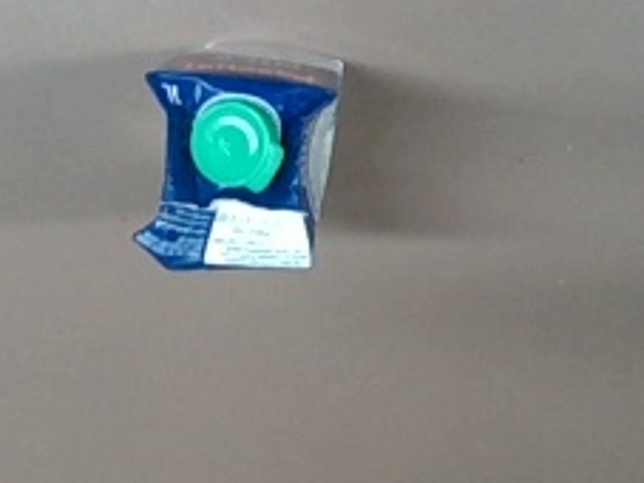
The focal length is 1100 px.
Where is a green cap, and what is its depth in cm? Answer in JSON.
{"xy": [236, 152], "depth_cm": 39.4}
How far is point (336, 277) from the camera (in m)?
0.605
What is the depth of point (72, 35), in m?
0.588
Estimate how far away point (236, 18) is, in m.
0.580
